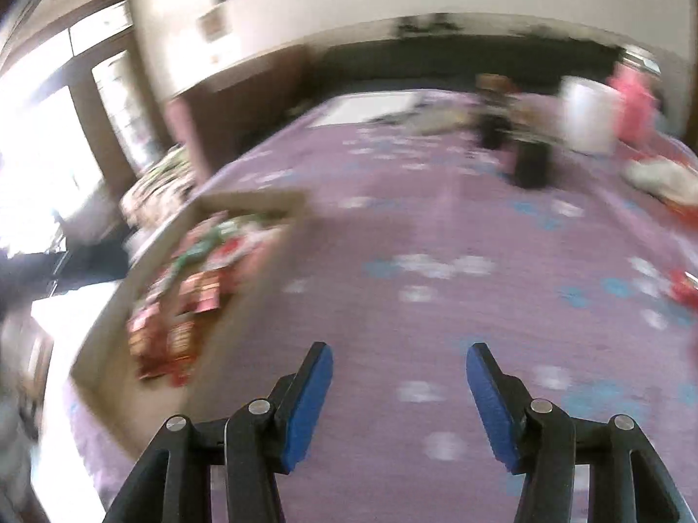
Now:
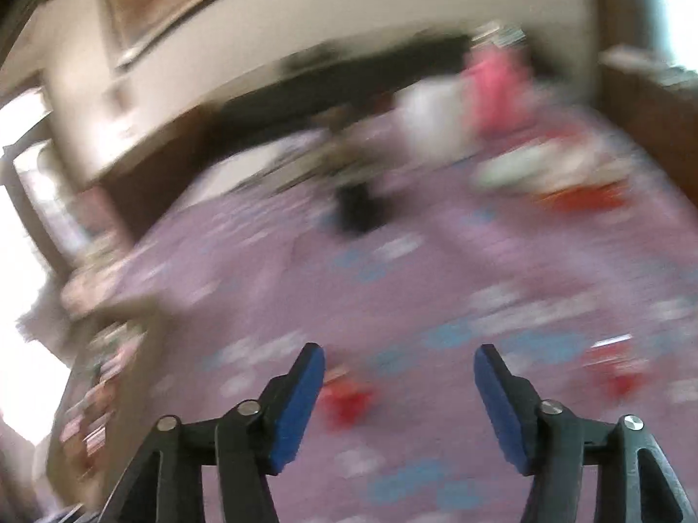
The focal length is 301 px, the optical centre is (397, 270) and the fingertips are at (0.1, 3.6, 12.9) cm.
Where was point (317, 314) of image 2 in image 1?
[501, 247]
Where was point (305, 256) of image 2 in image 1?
[480, 194]
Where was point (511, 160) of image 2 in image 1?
[654, 168]
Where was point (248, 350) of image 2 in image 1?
[424, 265]
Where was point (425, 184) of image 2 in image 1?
[586, 165]
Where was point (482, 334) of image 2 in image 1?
[642, 291]
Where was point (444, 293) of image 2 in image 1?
[614, 254]
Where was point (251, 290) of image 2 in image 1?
[420, 212]
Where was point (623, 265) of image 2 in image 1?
out of view
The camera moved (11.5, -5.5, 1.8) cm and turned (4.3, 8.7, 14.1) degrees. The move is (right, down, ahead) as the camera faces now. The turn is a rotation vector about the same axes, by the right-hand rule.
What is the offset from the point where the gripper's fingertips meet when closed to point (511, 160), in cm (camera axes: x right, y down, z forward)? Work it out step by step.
Match in image 1: (654, 168)
Lens distortion: too large to triangulate
Estimated depth ≈ 27.5 cm
Right of the camera ≈ 11.5 cm
Down from the camera ≈ -11.1 cm
From the fingertips = (right, down, depth) - fingertips = (11.5, -11.1, 27.5) - (0.1, 3.6, 12.9) = (11.4, -14.7, 14.6) cm
Is that point where the fingertips would close? no
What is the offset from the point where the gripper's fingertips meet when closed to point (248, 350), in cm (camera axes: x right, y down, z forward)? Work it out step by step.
Match in image 1: (424, 265)
Lens distortion: too large to triangulate
Estimated depth ≈ 22.7 cm
Right of the camera ≈ -12.7 cm
Down from the camera ≈ 6.8 cm
From the fingertips = (right, down, depth) - fingertips = (-12.7, 6.8, 22.7) - (0.1, 3.6, 12.9) = (-12.8, 3.2, 9.8) cm
Is that point where the fingertips would close? no
